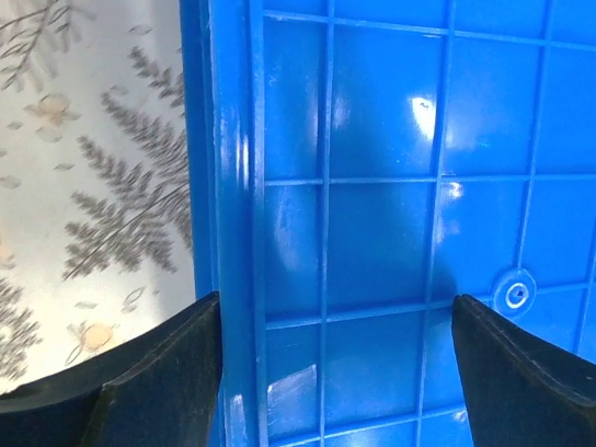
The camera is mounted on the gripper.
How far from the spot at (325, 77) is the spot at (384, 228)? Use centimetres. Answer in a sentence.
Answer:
In the real scene, the spot at (384, 228) and the spot at (325, 77) are separated by 4.4 centimeters, point to point.
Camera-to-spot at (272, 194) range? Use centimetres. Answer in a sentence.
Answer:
The camera sees the spot at (272, 194) at a depth of 12.1 centimeters.
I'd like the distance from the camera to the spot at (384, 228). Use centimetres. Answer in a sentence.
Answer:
The camera is separated from the spot at (384, 228) by 13.2 centimeters.
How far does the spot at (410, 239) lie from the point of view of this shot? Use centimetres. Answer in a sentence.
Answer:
Seen from the camera, the spot at (410, 239) lies at a depth of 13.5 centimeters.
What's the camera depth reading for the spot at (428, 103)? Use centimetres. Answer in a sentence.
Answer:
From where the picture was taken, the spot at (428, 103) is about 12.7 centimeters away.
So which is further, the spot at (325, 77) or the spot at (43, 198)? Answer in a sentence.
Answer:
Checking the spot at (325, 77) against the spot at (43, 198), the farther from the camera turns out to be the spot at (43, 198).
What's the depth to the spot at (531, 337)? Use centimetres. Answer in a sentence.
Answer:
Looking through the camera, the spot at (531, 337) is about 10.0 centimeters away.
